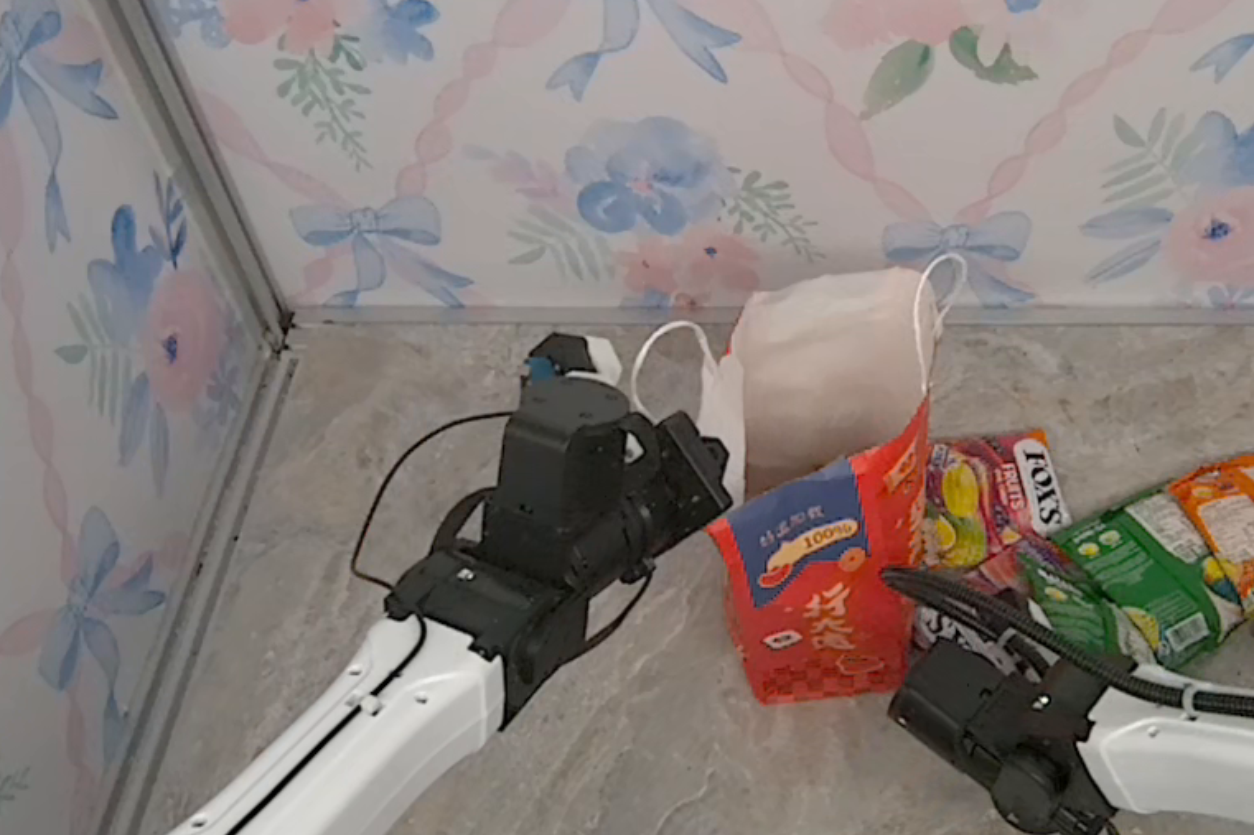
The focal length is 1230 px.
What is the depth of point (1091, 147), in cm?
112.2
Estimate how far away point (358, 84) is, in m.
1.066
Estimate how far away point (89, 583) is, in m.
0.963
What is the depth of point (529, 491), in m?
0.617
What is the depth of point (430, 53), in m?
1.046
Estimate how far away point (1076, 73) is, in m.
1.066
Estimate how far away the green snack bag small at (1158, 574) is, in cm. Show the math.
Edge pixels: (1104, 504), (1213, 643)
Physical size ≈ 14.2 cm
Size in the image = sqrt((1213 - 1104)^2 + (643 - 504)^2) = 177 px
Depth = focal length * physical size / size in the image = 1230 * 14.2 / 177 = 98.7 cm
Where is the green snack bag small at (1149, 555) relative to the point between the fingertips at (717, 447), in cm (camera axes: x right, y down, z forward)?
34.7, 9.1, 19.2
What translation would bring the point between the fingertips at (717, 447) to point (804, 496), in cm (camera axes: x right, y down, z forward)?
5.8, 3.1, -4.4
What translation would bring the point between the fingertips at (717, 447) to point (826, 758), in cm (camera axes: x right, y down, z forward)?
7.7, 23.7, 10.5
